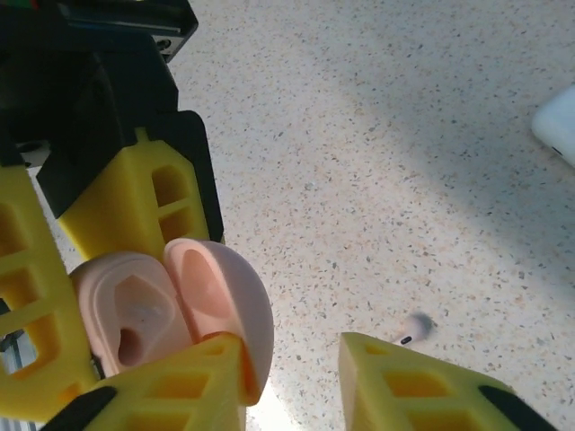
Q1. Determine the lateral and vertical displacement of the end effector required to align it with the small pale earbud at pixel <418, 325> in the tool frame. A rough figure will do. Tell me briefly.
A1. Shift 0.08 m to the right and 0.09 m down.

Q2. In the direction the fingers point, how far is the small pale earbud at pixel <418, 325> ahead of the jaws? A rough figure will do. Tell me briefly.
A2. Something like 0.11 m.

